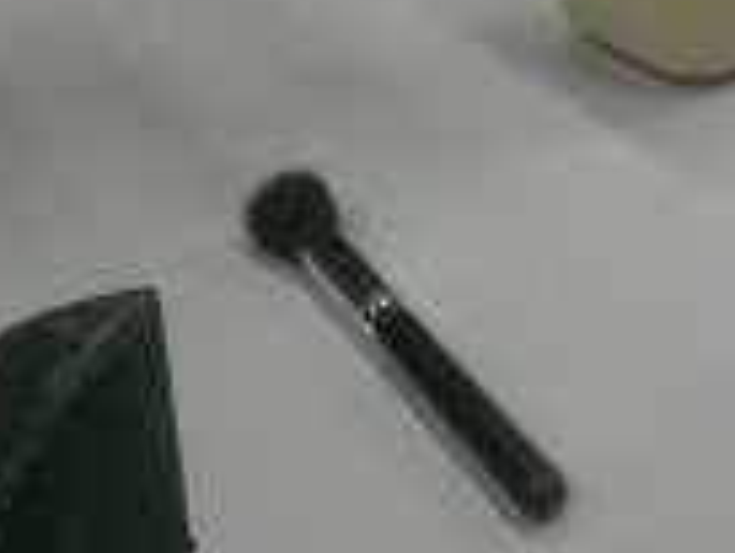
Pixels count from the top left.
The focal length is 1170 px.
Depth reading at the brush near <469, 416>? Approx. 27 cm.
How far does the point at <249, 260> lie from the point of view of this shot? Approx. 35 cm.
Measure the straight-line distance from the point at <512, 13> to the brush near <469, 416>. Approx. 24 cm.
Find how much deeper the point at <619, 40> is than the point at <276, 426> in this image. Approx. 11 cm.
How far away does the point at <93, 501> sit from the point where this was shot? Approx. 9 cm.
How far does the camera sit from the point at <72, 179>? Approx. 41 cm.
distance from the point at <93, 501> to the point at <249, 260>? Approx. 26 cm.
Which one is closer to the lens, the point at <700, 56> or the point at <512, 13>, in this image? The point at <700, 56>.
